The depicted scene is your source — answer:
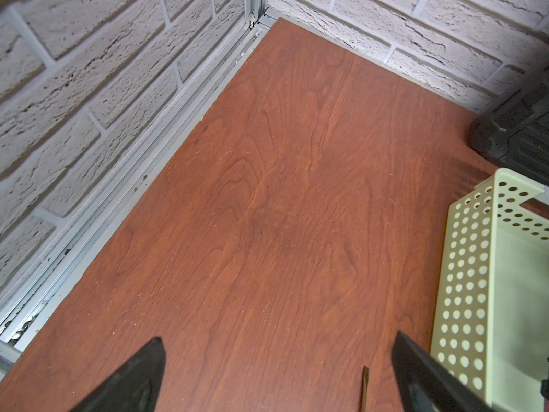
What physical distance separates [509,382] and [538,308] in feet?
0.364

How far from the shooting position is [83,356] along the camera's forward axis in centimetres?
23.7

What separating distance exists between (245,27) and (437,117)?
1.347 feet

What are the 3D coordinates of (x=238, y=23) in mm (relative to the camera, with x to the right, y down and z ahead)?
(-71, -345, 473)

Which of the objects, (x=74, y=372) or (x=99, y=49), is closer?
(x=74, y=372)

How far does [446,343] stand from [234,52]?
20.88 inches

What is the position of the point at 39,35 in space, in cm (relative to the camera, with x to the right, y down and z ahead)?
(-19.9, -13.6, 20.4)

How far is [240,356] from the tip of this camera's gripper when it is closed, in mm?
190

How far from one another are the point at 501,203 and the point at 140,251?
0.482 meters

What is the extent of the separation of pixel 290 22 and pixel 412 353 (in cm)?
55.6

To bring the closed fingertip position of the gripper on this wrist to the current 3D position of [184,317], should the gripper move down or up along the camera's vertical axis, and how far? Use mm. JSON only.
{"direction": "down", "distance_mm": 64}

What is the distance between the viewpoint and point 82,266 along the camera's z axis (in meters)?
0.282

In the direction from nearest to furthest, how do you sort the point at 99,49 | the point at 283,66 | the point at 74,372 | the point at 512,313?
the point at 74,372 < the point at 99,49 < the point at 512,313 < the point at 283,66

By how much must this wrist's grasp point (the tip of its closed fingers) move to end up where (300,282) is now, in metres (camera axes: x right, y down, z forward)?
(0.030, 0.037, 0.191)

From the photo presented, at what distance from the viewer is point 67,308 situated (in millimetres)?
250

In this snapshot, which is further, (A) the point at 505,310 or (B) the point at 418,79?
(B) the point at 418,79

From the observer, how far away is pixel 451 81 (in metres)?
0.461

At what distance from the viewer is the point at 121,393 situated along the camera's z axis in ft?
0.222

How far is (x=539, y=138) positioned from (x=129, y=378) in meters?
0.527

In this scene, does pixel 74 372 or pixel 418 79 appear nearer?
pixel 74 372

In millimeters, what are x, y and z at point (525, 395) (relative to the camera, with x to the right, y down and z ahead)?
(300, 212, 262)

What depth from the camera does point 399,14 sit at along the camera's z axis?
423 mm

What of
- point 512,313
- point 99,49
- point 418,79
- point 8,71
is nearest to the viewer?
point 8,71

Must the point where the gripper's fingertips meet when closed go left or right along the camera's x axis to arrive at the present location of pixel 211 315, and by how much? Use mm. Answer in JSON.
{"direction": "left", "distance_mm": 74}

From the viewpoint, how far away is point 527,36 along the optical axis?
0.365 meters

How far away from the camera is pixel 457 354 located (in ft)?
0.738

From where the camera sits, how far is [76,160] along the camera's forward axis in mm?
289
